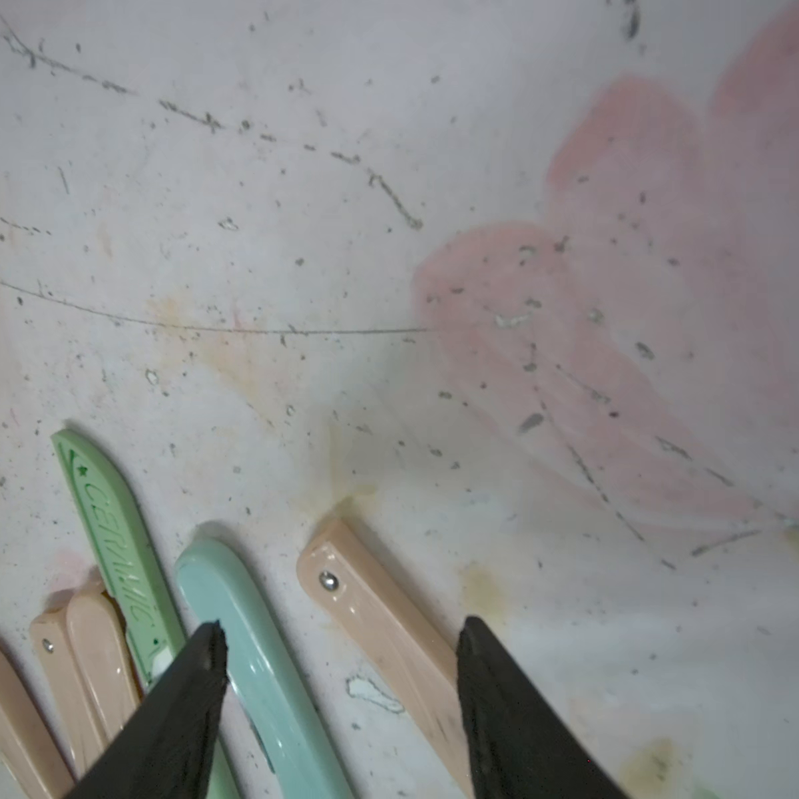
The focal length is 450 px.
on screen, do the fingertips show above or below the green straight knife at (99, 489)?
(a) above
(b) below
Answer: (b) below
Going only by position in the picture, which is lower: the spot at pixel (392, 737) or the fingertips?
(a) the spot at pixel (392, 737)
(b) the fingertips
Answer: (a) the spot at pixel (392, 737)
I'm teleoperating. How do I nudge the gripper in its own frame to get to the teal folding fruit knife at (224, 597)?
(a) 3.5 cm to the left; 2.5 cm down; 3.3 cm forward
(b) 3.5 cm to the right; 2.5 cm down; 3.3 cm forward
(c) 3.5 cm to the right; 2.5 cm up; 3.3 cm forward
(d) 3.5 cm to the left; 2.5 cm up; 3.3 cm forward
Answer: (a) 3.5 cm to the left; 2.5 cm down; 3.3 cm forward
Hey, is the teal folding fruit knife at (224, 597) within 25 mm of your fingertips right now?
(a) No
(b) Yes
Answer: (a) No
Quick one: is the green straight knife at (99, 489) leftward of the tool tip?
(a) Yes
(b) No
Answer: (a) Yes
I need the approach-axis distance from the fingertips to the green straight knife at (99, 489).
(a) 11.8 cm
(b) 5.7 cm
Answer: (b) 5.7 cm
